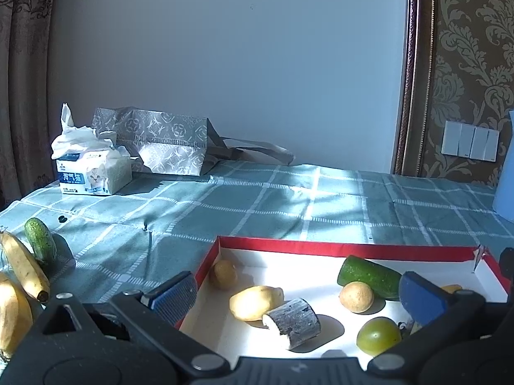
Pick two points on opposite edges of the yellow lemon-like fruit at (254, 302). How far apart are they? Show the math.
Physical span ≈ 4.7 cm
Edge pixels: (232, 314), (282, 289)
Span in pixels = sqrt((282 - 232)^2 + (314 - 289)^2) = 56 px
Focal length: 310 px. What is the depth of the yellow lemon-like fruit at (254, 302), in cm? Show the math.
Distance = focal length * physical span / span in pixels = 310 * 4.7 / 56 = 26.0 cm
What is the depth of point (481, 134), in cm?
72.2
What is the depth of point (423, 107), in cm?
71.5
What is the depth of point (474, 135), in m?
0.725
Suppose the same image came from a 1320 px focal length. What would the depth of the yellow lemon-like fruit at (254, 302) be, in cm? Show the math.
Distance = focal length * physical span / span in pixels = 1320 * 4.7 / 56 = 110.8 cm
